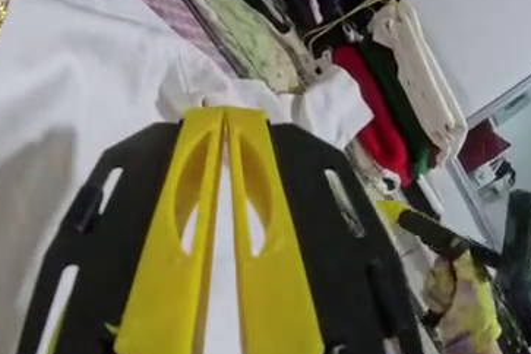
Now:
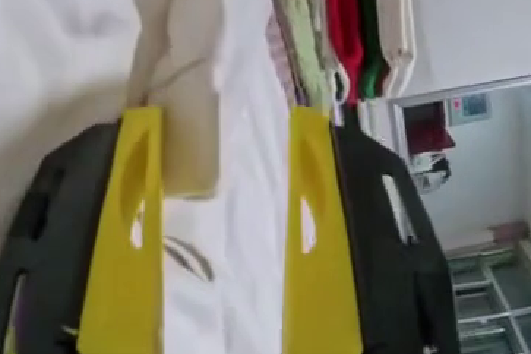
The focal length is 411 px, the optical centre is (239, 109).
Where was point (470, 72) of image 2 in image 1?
[502, 77]
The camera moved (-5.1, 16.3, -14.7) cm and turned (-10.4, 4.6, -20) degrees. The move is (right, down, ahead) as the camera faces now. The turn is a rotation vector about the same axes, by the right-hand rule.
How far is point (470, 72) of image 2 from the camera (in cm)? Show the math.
Match in image 1: (502, 77)
Lens distortion: too large to triangulate
Depth ≈ 222.1 cm
